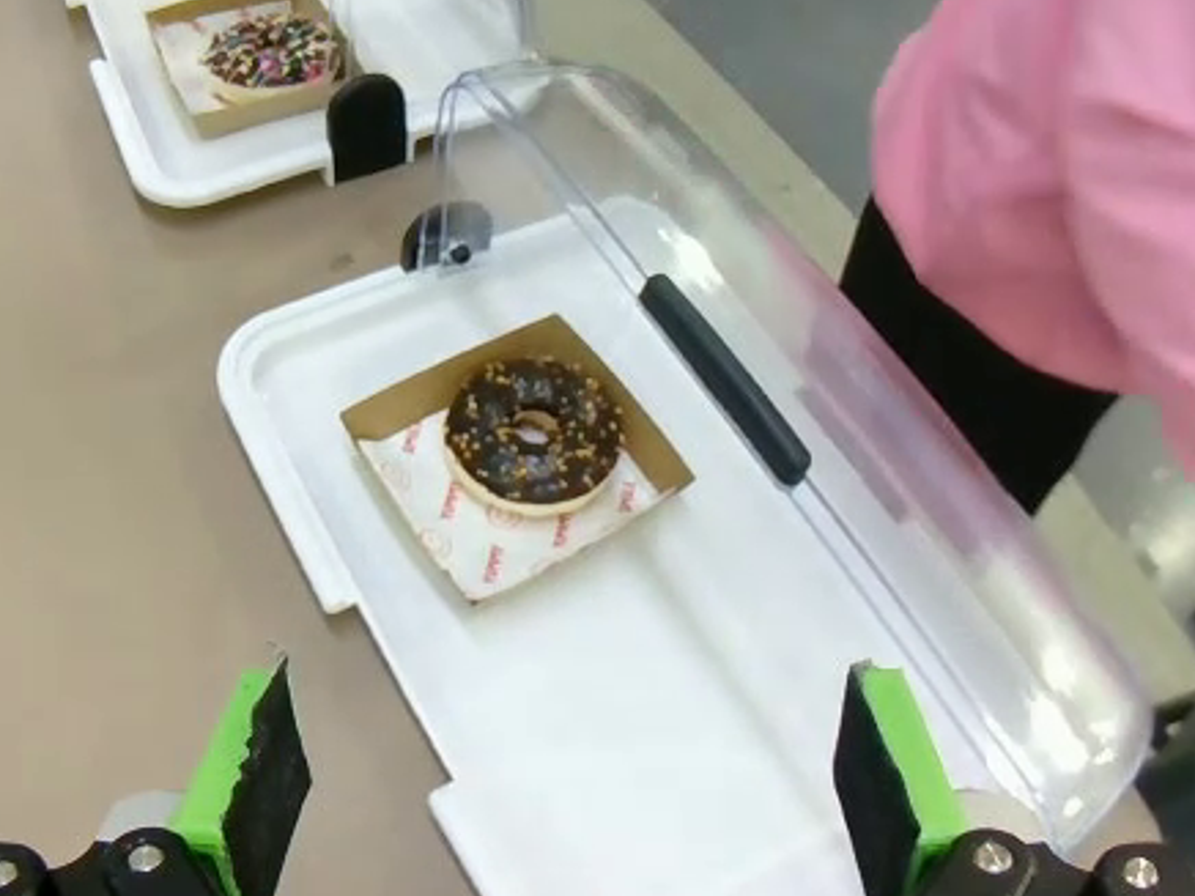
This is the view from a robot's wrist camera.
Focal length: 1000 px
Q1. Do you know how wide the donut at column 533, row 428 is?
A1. 92 mm.

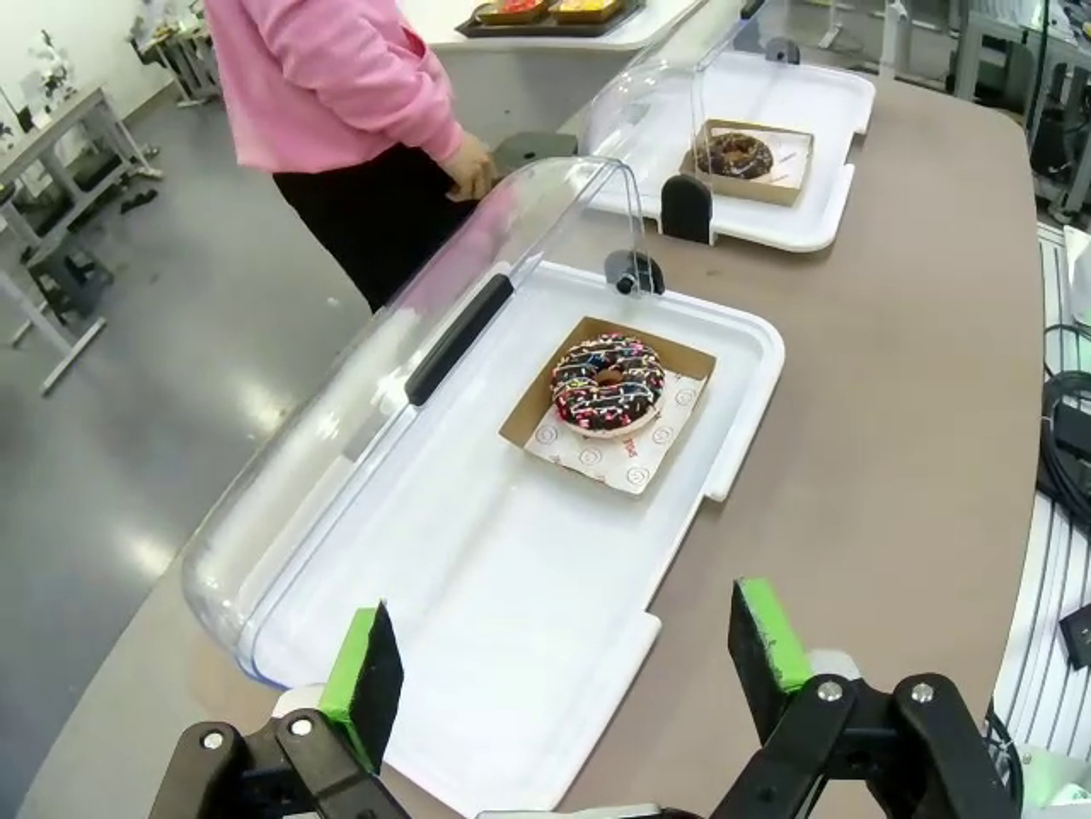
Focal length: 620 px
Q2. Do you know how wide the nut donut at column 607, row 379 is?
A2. 89 mm.

